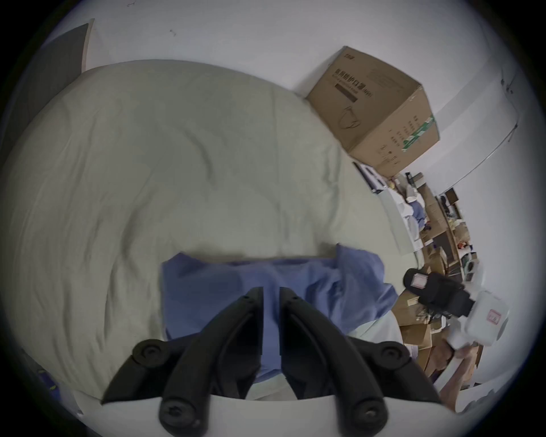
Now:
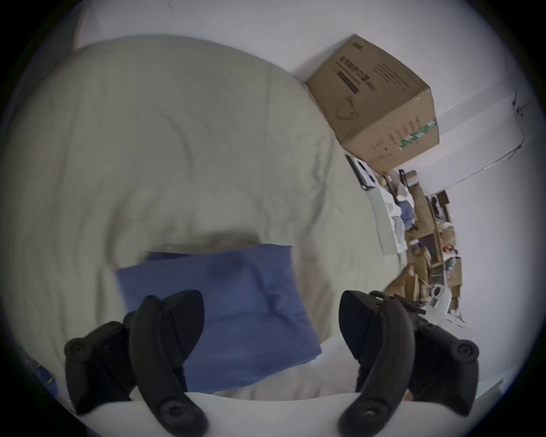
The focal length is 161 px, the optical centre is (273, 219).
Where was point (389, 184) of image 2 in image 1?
[398, 187]
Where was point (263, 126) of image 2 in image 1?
[273, 138]
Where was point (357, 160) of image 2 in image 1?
[364, 166]
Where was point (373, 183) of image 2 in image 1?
[382, 186]
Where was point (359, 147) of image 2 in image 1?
[365, 153]
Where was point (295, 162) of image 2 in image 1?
[307, 169]
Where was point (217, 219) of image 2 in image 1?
[238, 220]
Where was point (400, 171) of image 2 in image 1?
[407, 174]
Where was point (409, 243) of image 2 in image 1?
[425, 243]
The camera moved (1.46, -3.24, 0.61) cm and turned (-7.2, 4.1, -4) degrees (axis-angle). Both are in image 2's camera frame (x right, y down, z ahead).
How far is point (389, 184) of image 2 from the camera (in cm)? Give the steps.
Match in image 1: (398, 187)
Lens distortion: too large to triangulate
Depth by eye ≈ 85.7 cm
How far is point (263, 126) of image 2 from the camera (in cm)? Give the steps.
Match in image 1: (273, 138)
Lens distortion: too large to triangulate
Depth by eye ≈ 35.7 cm
